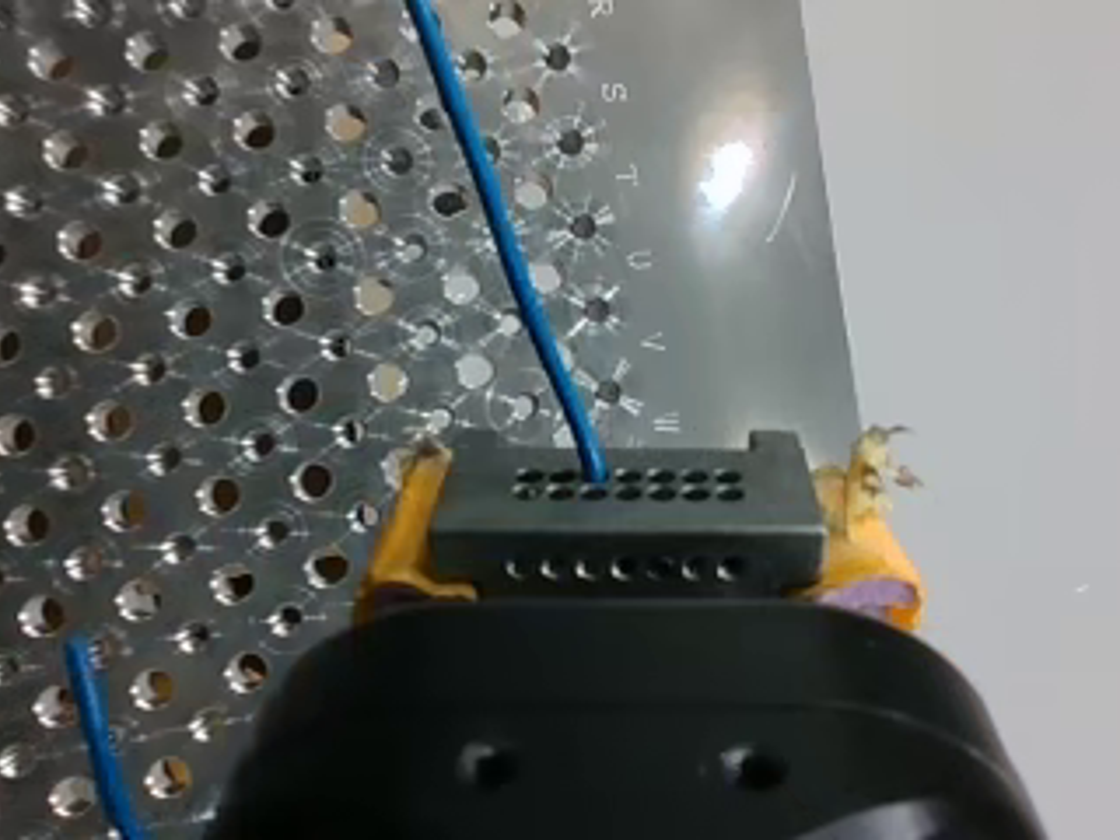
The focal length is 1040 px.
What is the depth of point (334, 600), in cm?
23.9
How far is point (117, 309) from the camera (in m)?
0.233
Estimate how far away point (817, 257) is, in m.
0.260
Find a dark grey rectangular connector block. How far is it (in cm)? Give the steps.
Position in the image: (701, 519)
Opposite edges: (439, 512), (817, 512)
Span in pixels = 817 − 439 = 378 px
Physical span ≈ 4.2 cm
Distance = focal length × physical span / span in pixels = 1040 × 4.2 / 378 = 11.6 cm
